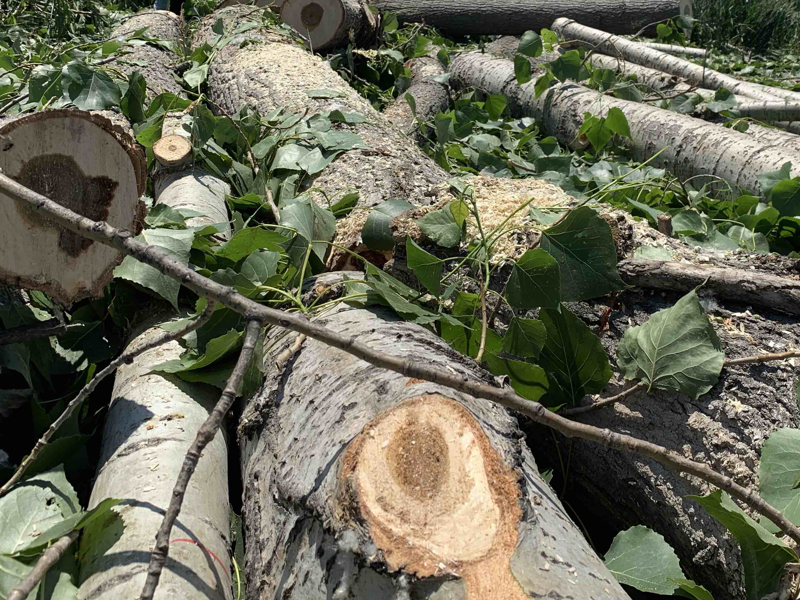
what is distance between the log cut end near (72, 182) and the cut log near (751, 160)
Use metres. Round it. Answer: The distance is about 2.2 metres.
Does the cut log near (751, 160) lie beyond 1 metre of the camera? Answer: yes
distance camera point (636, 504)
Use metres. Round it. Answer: Maybe 1.4 metres.
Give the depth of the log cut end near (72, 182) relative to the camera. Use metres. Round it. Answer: 1.4 metres from the camera.
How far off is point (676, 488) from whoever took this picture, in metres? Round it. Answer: It's 1.3 metres away.
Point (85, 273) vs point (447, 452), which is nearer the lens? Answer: The closer one is point (447, 452).
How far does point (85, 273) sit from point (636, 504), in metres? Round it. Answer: 1.0 metres or so.
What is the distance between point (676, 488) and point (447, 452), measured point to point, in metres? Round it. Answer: About 0.5 metres, straight-line.
